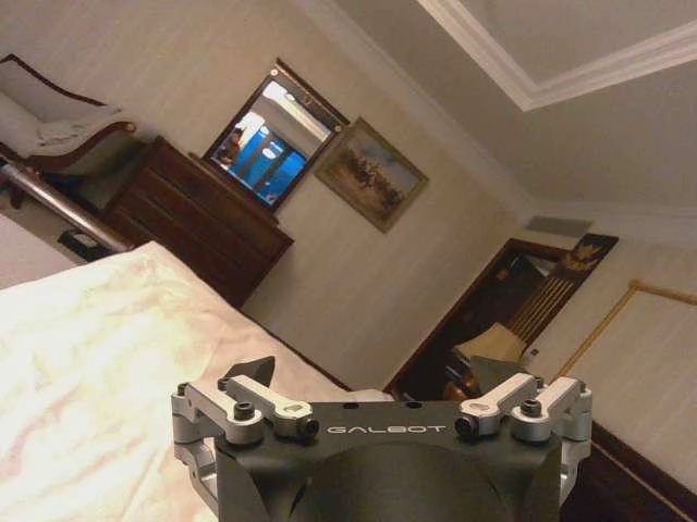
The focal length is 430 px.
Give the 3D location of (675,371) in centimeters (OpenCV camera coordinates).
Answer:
(146.2, 47.1, 191.7)

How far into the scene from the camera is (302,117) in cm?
333.8

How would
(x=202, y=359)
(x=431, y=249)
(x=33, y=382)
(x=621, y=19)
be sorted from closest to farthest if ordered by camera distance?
(x=33, y=382) → (x=202, y=359) → (x=621, y=19) → (x=431, y=249)

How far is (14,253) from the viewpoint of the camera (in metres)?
1.253

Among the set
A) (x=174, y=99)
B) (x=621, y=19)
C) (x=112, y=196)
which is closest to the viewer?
(x=621, y=19)

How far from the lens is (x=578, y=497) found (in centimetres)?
189.7

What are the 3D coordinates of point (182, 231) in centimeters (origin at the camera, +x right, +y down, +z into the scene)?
(-114.4, -24.4, 291.6)

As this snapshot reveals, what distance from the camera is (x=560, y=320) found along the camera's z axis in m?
2.671

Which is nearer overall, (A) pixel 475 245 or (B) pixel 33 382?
(B) pixel 33 382

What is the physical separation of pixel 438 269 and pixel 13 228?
3.057 metres

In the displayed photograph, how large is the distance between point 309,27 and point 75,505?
3.435 meters

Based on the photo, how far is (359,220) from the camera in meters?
3.599

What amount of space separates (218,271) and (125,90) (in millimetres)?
1510

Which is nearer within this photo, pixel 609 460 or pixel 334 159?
pixel 609 460

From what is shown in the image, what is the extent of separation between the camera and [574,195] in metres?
3.201

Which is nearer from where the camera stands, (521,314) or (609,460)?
(609,460)

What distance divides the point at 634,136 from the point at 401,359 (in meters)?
2.470

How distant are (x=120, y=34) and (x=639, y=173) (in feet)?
11.641

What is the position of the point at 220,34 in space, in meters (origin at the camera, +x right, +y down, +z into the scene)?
(-0.961, -1.720, 3.148)

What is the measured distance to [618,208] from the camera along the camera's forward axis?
9.492 feet

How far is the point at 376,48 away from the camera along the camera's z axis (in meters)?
3.304

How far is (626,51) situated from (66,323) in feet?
7.970

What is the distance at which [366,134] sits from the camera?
11.368 ft
